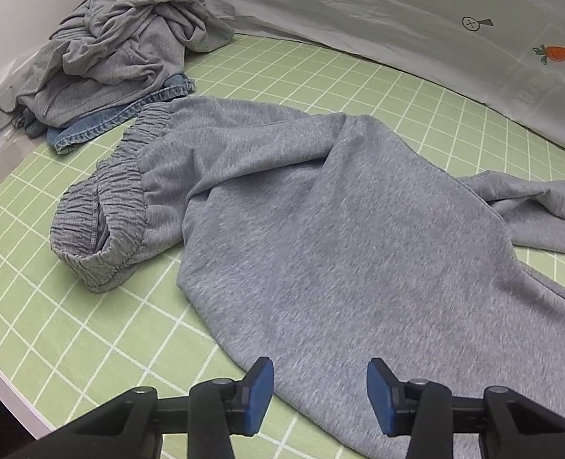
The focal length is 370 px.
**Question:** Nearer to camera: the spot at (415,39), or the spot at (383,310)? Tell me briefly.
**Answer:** The spot at (383,310) is nearer the lens.

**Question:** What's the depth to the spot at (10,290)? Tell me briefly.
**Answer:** Around 30.0 cm.

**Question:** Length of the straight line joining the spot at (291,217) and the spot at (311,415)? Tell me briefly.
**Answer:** Estimated: 17.1 cm.

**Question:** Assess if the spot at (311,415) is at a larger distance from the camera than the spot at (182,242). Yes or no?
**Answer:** no

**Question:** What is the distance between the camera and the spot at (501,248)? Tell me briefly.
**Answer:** Estimated at 28.6 cm.

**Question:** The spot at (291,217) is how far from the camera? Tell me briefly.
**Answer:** 32.5 cm from the camera.

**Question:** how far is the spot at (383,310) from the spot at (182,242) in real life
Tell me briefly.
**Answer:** It comes to 19.0 cm.

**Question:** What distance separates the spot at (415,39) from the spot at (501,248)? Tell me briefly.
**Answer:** Best guess: 41.7 cm.

